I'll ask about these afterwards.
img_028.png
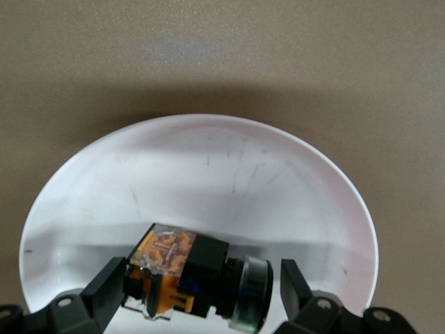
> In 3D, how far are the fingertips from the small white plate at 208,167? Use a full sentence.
The small white plate at 208,167 is located 66 millimetres from the end effector's fingertips.
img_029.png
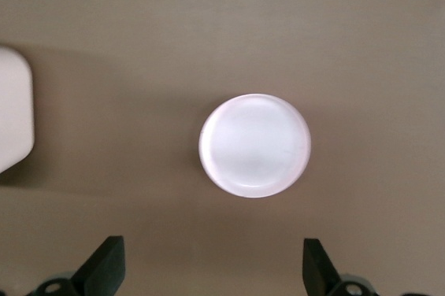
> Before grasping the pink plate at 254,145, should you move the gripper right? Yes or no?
Yes.
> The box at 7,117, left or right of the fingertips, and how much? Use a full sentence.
The left/right displacement of the box at 7,117 relative to the tool tip is 318 millimetres left.
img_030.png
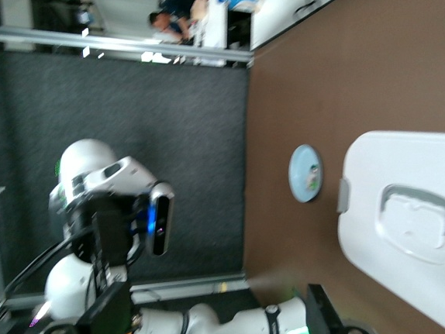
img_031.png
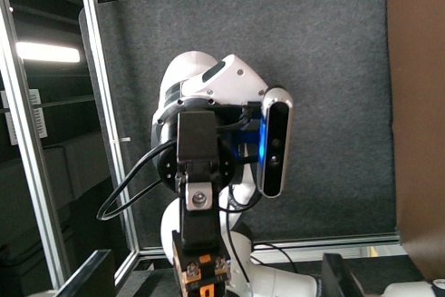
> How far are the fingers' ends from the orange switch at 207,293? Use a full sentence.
Distance from the claw tips to the orange switch at 207,293 is estimated at 108 millimetres.
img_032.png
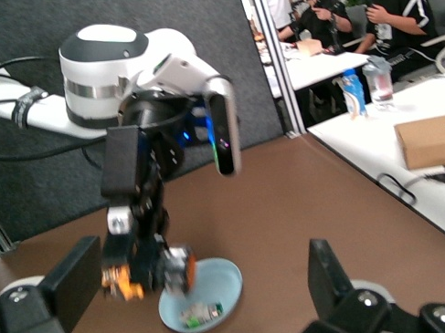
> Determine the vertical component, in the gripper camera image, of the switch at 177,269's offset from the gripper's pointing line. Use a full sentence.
According to the wrist camera, the switch at 177,269 sits relative to the claw's center line at 108 millimetres down.
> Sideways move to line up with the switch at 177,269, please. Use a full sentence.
To be in line with the switch at 177,269, the fingertips should slide 40 millimetres left.
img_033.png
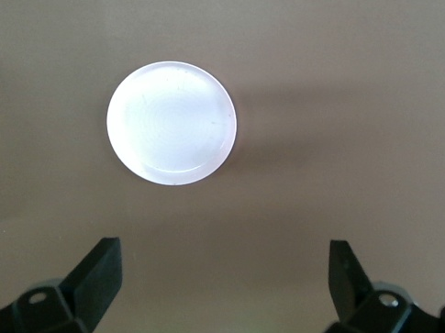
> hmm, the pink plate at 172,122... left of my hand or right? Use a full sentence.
To bring the tool in line with the pink plate at 172,122, nudge it left.
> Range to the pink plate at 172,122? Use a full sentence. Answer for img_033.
The depth of the pink plate at 172,122 is 529 millimetres.
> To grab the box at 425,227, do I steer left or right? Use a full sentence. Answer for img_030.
Horizontally, the box at 425,227 is offset from the gripper to the right.
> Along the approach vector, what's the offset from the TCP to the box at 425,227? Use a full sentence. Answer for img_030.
Moving straight along its axis, the tool tip reaches the level of the box at 425,227 after 230 millimetres.
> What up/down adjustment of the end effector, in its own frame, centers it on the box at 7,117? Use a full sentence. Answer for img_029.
In the gripper frame, the vertical correction needed to align with the box at 7,117 is 52 millimetres up.
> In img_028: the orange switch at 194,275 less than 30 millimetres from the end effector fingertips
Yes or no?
No.
